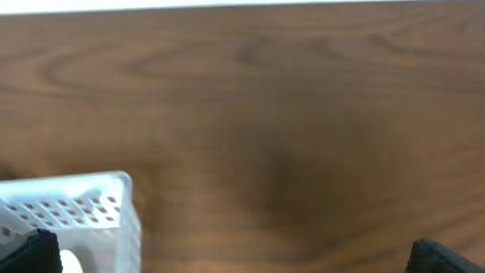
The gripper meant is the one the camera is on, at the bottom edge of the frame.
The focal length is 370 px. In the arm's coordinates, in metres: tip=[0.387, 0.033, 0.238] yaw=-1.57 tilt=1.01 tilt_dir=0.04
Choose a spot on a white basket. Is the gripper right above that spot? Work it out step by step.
White basket: at (77, 205)
Where the gripper would land: below the picture
Offset right in the picture ≈ -0.139 m
Offset up in the picture ≈ 0.092 m
Picture right, in the arm's axes = (cos(yaw), sin(yaw)) = (cos(-1.57), sin(-1.57)) = (0.001, -1.000)
Picture up, in the arm's axes = (-sin(yaw), cos(yaw)) = (1.000, 0.001)
Move = offset right * picture right + offset up * picture up = -0.139 * (0.001, -1.000) + 0.092 * (1.000, 0.001) = (0.092, 0.139) m
Target = tip + move = (0.387, 0.033) + (0.092, 0.139) = (0.479, 0.172) m
Distance to move = sqrt(0.092^2 + 0.139^2) = 0.167 m
Lined up (within 0.02 m)? 0.167 >= 0.02, so no
